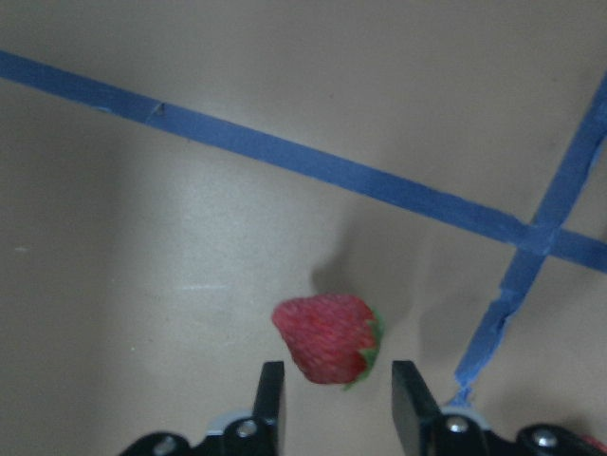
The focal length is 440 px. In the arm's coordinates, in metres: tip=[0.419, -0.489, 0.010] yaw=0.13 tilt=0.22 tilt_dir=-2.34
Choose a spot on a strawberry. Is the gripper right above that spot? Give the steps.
Strawberry: at (328, 338)
Spot straight below the gripper: (342, 368)
Error right in the image ≈ -0.002 m
Error up in the image ≈ 0.025 m
Image right, in the arm's axes = (cos(yaw), sin(yaw)) = (cos(0.13), sin(0.13)) = (0.992, 0.130)
Image up, in the arm's axes = (-sin(yaw), cos(yaw)) = (-0.130, 0.992)
Move = error right × image right + error up × image up = -0.002 × (0.992, 0.130) + 0.025 × (-0.130, 0.992) = (-0.005, 0.025) m
Target = tip + move = (0.419, -0.489) + (-0.005, 0.025) = (0.414, -0.464) m
Distance to move = √((-0.005)² + 0.025²) = 0.025 m
Lined up (within 0.02 m)? 0.025 ≥ 0.02, so no
